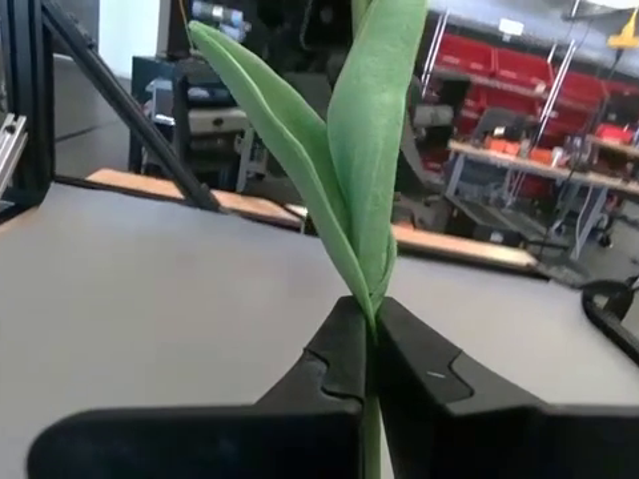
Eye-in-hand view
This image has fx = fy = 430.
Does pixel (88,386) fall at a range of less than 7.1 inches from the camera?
Nope
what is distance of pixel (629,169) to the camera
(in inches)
132.9
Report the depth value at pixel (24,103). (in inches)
18.5
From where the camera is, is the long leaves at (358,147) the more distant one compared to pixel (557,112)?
Nope
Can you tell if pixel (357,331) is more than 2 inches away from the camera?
Yep
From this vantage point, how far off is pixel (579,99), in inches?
141.6
